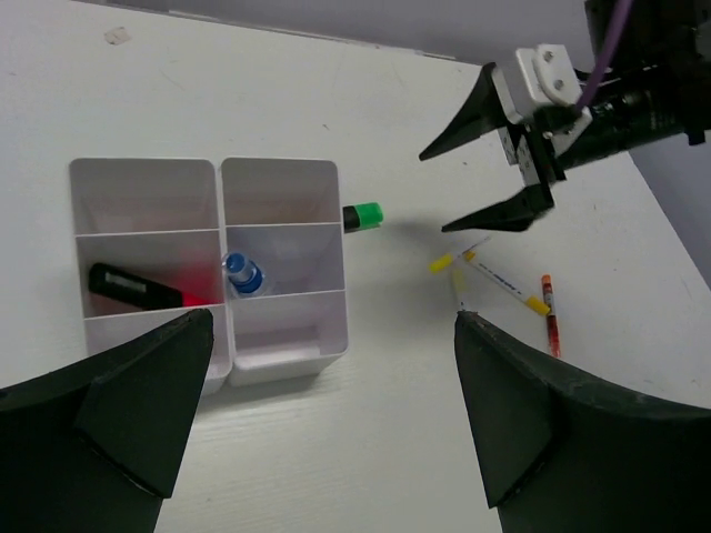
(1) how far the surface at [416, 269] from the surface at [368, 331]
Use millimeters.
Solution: 103 millimeters
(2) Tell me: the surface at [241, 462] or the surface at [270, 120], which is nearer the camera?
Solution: the surface at [241, 462]
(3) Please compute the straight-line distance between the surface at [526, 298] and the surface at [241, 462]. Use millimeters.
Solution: 381 millimeters
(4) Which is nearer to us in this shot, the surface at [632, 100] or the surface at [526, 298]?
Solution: the surface at [632, 100]
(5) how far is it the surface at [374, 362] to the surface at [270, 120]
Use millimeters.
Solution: 316 millimeters
